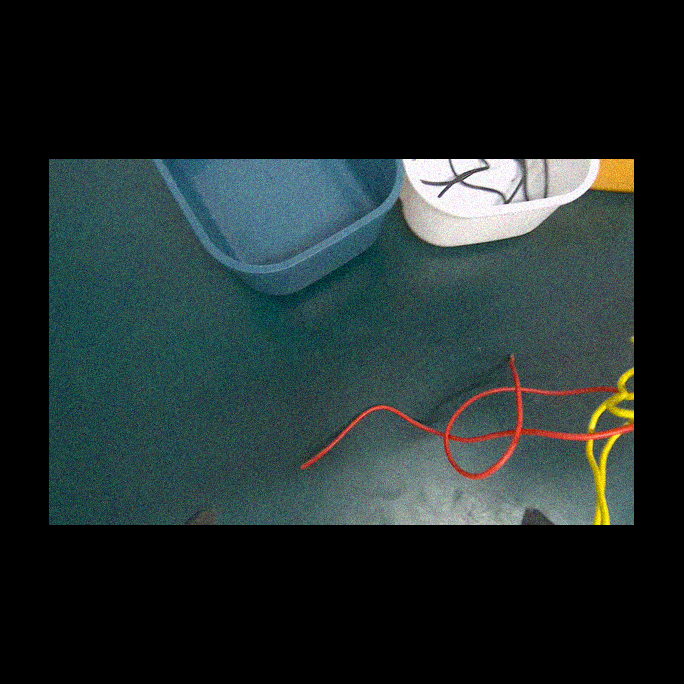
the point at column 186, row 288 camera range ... 29 cm
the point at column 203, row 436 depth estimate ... 26 cm
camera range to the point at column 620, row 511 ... 23 cm
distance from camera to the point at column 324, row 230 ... 30 cm
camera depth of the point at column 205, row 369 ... 27 cm
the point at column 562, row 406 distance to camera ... 25 cm
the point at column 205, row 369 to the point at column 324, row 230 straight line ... 16 cm
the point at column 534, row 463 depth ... 24 cm
